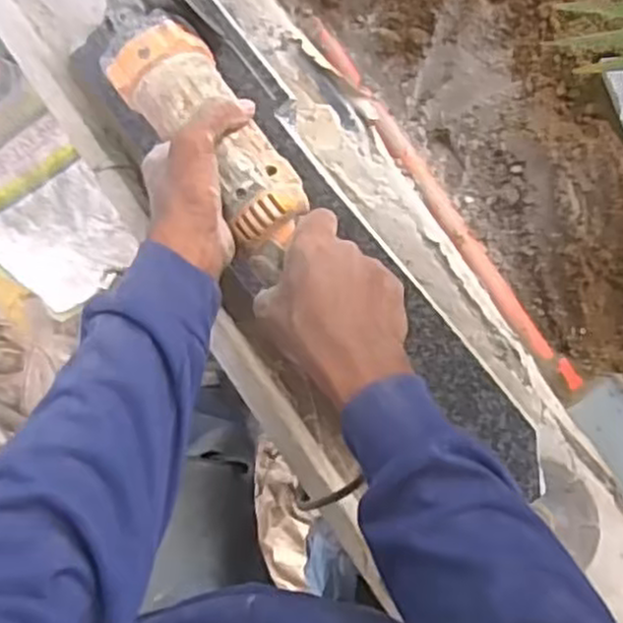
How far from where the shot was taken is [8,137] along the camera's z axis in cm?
137.9

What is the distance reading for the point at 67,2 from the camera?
664mm

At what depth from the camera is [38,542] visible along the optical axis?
0.372 m

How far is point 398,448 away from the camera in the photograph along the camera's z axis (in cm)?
41.0

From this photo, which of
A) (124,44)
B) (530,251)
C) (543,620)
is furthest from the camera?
(530,251)

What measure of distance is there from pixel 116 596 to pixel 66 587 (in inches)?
0.96

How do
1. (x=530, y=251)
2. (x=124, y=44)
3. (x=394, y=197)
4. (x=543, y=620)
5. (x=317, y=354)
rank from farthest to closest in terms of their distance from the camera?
(x=530, y=251) > (x=394, y=197) > (x=124, y=44) > (x=317, y=354) > (x=543, y=620)

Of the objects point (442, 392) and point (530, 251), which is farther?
point (530, 251)

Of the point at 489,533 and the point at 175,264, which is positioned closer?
the point at 489,533

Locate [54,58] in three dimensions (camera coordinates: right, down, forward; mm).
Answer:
(-220, -219, 652)

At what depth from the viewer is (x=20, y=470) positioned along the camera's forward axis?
0.384 metres

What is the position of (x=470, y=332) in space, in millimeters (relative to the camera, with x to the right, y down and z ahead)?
(129, 16, 593)

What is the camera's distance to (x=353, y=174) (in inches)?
24.37

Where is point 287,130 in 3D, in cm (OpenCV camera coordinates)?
(-1.8, -14.6, 59.3)

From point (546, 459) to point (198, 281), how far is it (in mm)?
305

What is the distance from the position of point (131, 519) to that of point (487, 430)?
0.908 ft

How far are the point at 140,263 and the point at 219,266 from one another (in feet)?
0.172

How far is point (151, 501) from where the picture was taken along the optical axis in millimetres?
410

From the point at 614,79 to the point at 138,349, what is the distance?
1.498ft

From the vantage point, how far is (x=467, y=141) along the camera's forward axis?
2.225 ft

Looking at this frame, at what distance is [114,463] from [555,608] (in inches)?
9.09

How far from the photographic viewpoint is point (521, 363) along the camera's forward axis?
586mm

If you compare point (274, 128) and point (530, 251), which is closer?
point (274, 128)
